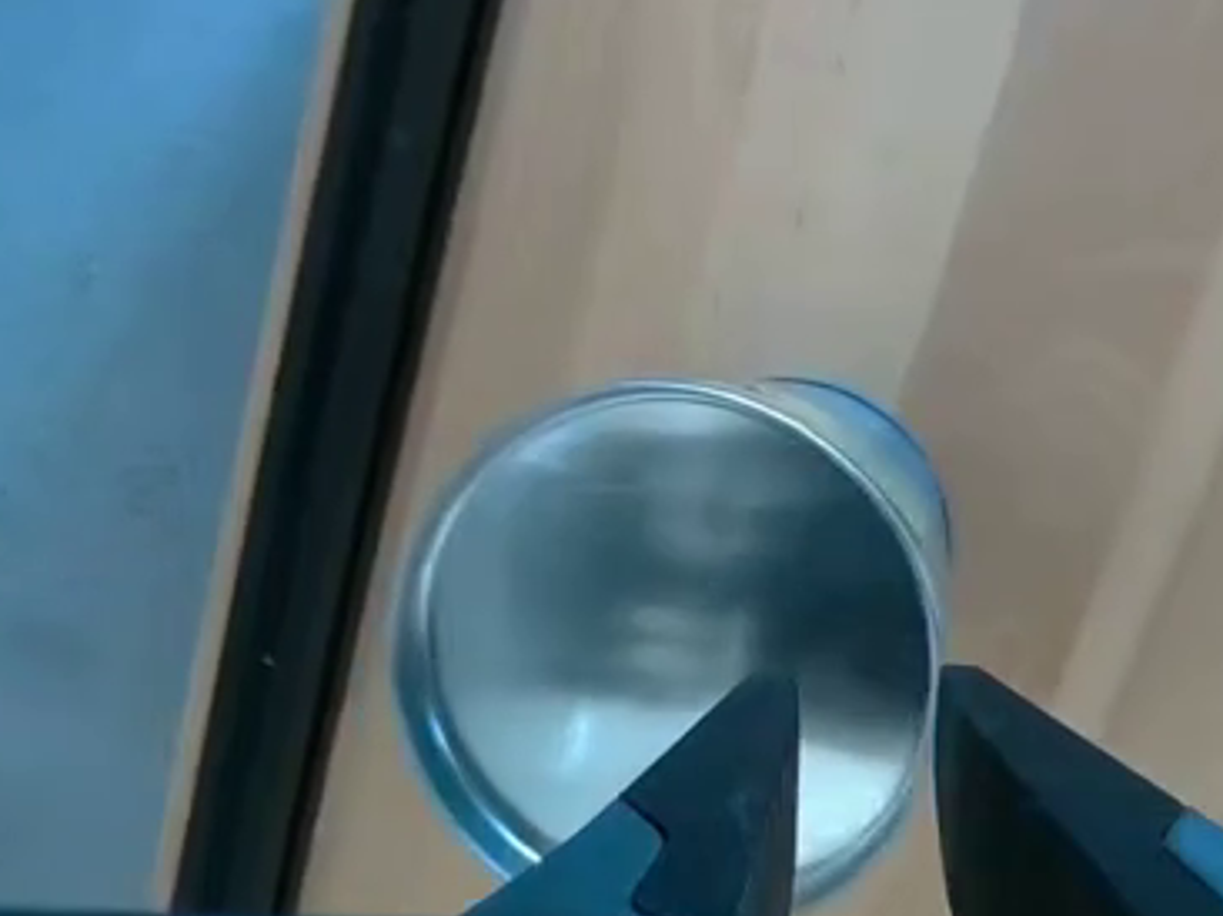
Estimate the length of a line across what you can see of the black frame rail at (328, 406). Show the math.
Real span ≈ 2.6 cm
Edge pixels: (273, 395), (407, 422)
Span in the image = sqrt((407 - 273)^2 + (422 - 395)^2) = 137 px
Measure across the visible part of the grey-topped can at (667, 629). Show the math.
Real span ≈ 7.1 cm
Edge pixels: (398, 608), (941, 651)
Span in the image = sqrt((941 - 398)^2 + (651 - 608)^2) = 545 px
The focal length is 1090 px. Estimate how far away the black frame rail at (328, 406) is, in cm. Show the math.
Depth = focal length * real span / span in the image = 1090 * 2.6 / 137 = 20.7 cm
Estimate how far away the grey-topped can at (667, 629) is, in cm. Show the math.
Depth = focal length * real span / span in the image = 1090 * 7.1 / 545 = 14.2 cm
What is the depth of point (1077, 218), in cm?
20.1
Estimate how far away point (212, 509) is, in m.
1.18
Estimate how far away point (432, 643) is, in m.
0.14
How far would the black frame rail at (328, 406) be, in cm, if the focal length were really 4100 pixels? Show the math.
Depth = focal length * real span / span in the image = 4100 * 2.6 / 137 = 77.8 cm
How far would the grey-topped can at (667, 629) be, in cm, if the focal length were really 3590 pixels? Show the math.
Depth = focal length * real span / span in the image = 3590 * 7.1 / 545 = 46.8 cm
